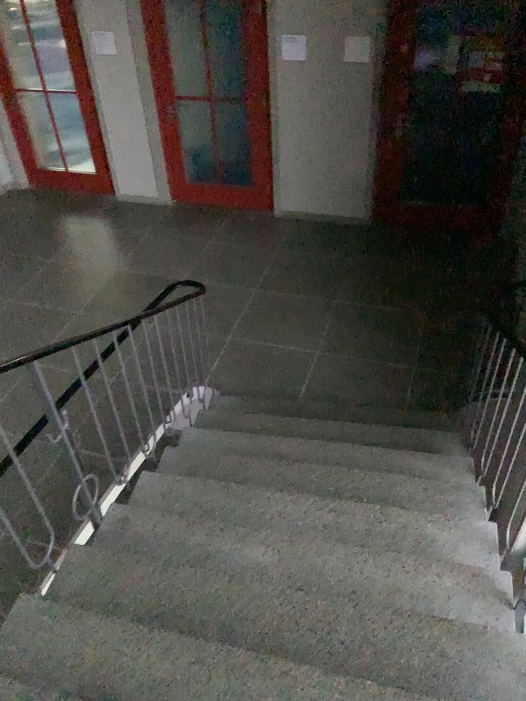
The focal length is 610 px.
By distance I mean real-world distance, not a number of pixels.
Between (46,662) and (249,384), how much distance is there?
2.73m

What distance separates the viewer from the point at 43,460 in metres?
3.05

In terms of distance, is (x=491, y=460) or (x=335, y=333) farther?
(x=335, y=333)

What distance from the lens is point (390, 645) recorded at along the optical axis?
195cm

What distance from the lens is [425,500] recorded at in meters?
2.88

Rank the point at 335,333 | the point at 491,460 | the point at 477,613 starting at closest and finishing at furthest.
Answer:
the point at 477,613 → the point at 491,460 → the point at 335,333

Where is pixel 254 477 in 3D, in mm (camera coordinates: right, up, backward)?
(-42, -631, -3042)

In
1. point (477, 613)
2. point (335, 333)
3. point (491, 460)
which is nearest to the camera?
point (477, 613)

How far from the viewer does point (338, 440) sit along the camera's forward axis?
3591 millimetres

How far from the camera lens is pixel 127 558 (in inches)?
90.0

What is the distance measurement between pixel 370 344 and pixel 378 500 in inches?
82.5

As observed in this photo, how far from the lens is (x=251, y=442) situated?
349 cm

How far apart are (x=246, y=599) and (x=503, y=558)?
106cm

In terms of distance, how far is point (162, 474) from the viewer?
9.87 ft

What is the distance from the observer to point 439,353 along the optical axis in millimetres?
4675

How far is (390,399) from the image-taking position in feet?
13.9

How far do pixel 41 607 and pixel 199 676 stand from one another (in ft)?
1.88

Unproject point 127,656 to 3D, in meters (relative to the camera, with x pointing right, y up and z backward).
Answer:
(-0.40, -0.91, -1.81)

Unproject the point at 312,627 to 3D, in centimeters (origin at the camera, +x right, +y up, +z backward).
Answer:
(16, -91, -201)

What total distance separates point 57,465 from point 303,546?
126 centimetres

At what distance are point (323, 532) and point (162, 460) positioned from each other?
39.6 inches

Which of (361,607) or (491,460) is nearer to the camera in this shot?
(361,607)
